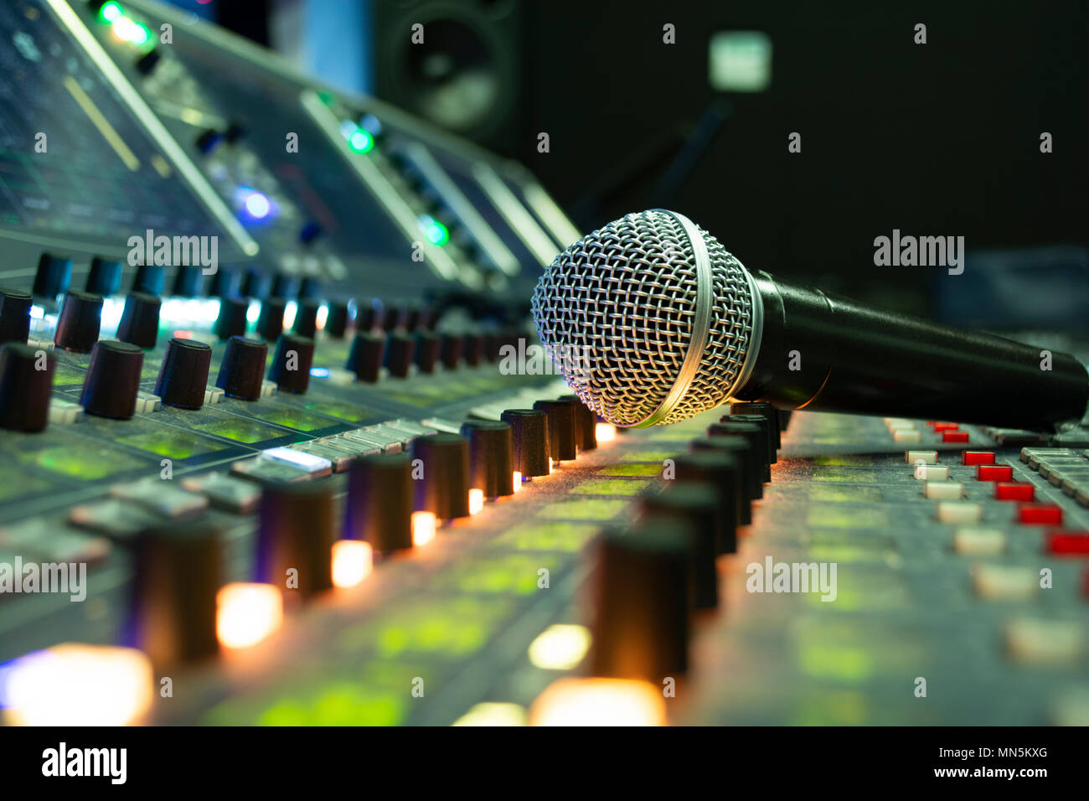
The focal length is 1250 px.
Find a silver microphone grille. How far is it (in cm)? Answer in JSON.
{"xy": [648, 318], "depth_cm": 25.9}
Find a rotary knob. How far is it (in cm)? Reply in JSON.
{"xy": [112, 379], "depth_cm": 23.4}
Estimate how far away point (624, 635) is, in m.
0.163
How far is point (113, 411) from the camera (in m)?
0.236
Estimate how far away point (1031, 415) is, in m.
0.316
